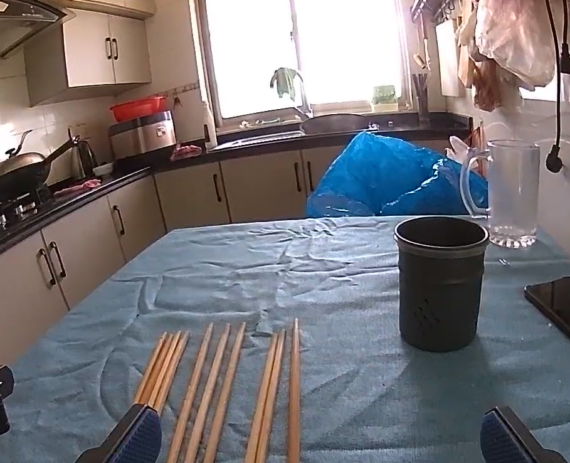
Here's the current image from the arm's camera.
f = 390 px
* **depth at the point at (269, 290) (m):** 0.46
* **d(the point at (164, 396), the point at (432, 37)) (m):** 1.93
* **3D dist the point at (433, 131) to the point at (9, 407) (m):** 1.56
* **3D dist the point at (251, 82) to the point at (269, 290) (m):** 2.00
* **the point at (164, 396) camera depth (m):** 0.30
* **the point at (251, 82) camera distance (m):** 2.20
